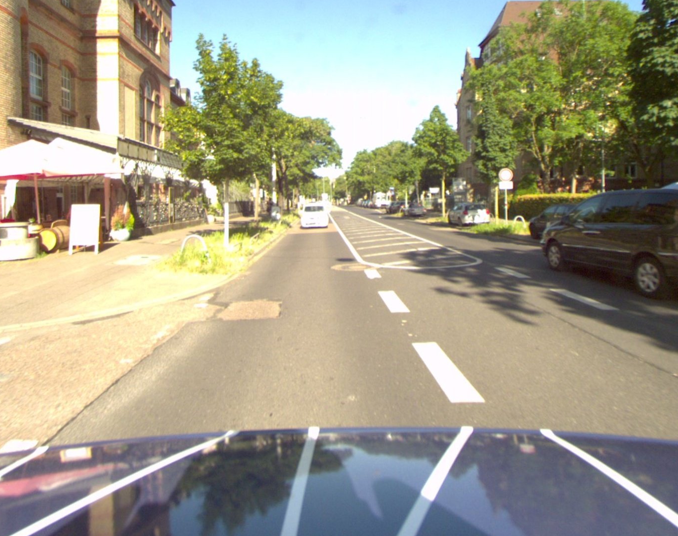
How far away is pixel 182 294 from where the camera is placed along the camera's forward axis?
8.66 meters

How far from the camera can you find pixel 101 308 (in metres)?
7.60

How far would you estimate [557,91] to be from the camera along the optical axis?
104 feet

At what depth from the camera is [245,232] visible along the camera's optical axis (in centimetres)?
1844

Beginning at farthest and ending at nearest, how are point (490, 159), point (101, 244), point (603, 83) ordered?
1. point (603, 83)
2. point (490, 159)
3. point (101, 244)

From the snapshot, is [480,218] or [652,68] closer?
[652,68]

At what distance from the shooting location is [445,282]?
30.5 feet

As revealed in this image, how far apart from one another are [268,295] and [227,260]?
377cm

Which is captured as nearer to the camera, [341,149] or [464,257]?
[464,257]

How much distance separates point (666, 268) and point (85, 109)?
2598 centimetres

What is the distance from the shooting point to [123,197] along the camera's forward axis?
49.2ft

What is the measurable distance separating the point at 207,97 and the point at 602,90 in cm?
2979

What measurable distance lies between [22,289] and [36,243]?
131 inches

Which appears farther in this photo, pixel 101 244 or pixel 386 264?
pixel 101 244

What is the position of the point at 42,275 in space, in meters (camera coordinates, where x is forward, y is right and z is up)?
(9.98, -6.71, -0.15)

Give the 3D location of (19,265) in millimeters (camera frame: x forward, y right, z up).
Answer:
(10962, -8004, 78)

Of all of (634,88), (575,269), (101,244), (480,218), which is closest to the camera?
(575,269)

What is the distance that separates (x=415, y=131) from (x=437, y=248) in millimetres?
19563

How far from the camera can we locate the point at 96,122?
75.6 feet

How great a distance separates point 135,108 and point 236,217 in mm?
12852

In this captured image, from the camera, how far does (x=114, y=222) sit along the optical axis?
569 inches

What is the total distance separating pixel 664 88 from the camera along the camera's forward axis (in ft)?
36.6

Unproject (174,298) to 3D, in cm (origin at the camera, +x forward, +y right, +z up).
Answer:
(842, -309, -53)
